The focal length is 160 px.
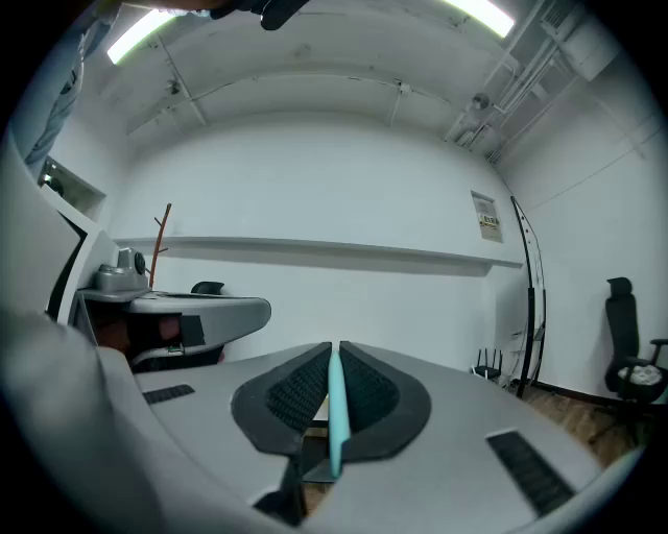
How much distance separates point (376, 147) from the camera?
1.286 m

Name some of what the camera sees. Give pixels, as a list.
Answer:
- straw (335,412)

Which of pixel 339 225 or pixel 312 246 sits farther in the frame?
pixel 312 246

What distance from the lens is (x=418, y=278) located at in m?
1.241

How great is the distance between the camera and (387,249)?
1179 millimetres

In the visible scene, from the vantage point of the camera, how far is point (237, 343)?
103.1cm

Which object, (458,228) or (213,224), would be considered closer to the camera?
(213,224)

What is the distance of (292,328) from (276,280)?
1.241ft

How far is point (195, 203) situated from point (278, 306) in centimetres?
114.8

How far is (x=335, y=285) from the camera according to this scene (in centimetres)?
117.5

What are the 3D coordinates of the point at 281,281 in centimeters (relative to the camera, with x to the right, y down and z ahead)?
(-40.7, 12.4, 114.6)

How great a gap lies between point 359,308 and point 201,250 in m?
1.414

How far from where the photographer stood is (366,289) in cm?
118.9

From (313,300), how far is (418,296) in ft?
2.792

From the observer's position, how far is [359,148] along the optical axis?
4.144ft

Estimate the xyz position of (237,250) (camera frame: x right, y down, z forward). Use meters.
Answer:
(-0.795, -0.112, 1.158)

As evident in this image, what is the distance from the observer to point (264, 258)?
1167 millimetres
